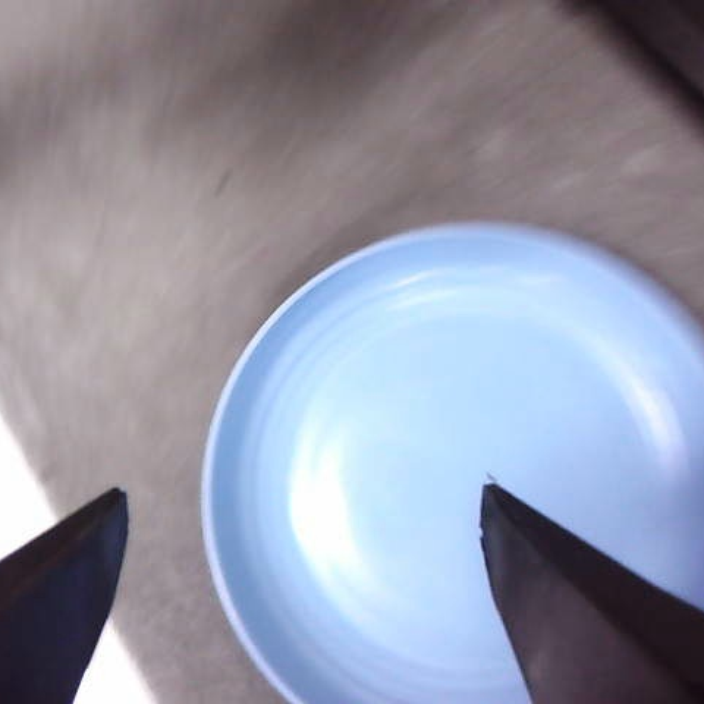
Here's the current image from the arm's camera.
Robot, how far forward along the tool axis is the blue plate near (483, 455) from your fingertips? Don't use digits.
Answer:
one hundred twenty-seven millimetres
sideways offset the blue plate near (483, 455) vs gripper
Don't use digits.
Answer:
seventy-one millimetres to the right
